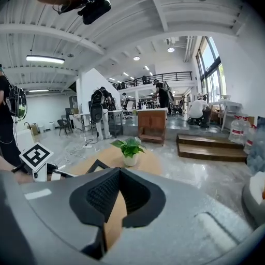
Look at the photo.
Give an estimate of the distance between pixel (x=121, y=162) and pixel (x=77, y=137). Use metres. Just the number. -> 2.61
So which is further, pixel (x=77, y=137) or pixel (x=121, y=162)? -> pixel (x=77, y=137)
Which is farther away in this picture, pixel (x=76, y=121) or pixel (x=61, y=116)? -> pixel (x=61, y=116)
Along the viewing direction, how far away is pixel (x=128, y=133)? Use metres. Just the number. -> 2.29
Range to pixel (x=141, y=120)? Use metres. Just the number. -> 1.65
